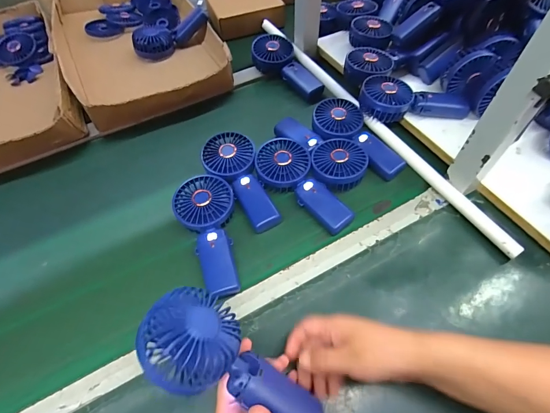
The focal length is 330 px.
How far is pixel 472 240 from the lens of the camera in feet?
1.496

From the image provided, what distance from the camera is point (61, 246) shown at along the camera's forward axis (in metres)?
0.492

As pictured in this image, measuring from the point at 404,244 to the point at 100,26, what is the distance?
0.824 meters

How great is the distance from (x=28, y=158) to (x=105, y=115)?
144 mm

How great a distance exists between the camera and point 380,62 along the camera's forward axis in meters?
0.587

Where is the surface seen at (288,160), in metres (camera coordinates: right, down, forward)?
(0.021, -0.072, 0.509)

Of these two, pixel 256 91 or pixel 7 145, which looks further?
pixel 256 91

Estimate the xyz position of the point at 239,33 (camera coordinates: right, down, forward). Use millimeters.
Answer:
(-82, -400, 754)

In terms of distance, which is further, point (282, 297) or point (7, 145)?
point (7, 145)

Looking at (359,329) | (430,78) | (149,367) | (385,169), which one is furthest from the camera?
(430,78)

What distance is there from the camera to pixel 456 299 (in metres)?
0.413

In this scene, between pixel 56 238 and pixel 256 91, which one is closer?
pixel 56 238

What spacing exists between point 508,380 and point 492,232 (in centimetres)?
21.4

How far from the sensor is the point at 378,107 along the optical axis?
0.538m

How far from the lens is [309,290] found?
1.390 feet

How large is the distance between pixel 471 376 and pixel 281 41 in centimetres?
63.1

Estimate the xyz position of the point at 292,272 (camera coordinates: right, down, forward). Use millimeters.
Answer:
(24, 91, 446)

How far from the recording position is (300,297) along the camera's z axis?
41.8 cm

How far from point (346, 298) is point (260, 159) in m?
0.243

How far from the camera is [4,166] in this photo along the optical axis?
544 millimetres

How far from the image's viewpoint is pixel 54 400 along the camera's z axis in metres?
0.367

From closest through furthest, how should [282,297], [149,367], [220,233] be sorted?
[149,367]
[282,297]
[220,233]

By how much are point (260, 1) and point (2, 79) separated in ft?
1.942
